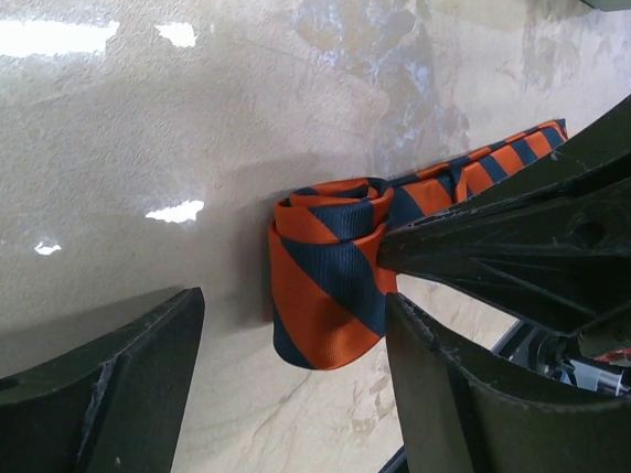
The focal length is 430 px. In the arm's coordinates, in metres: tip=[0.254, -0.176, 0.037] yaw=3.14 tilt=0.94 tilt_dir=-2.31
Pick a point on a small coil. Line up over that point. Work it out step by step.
Small coil: at (325, 280)
Where the gripper would land: (275, 292)
Offset right in the image ~ 0.013 m
Offset up in the image ~ 0.005 m
Image right, in the arm's axes = (cos(yaw), sin(yaw)) = (cos(3.14), sin(3.14)) = (-1.000, 0.002)
Image up, in the arm's axes = (-sin(yaw), cos(yaw)) = (-0.002, -1.000)
Move = offset right * image right + offset up * image up = 0.013 * (-1.000, 0.002) + 0.005 * (-0.002, -1.000) = (-0.013, -0.005) m
Goal = tip + move = (0.254, -0.176) + (-0.013, -0.005) = (0.241, -0.181) m
Length of the move = sqrt((-0.013)**2 + (-0.005)**2) = 0.014 m
Lined up to begin with (within 0.02 m)? 0.014 < 0.02, so yes
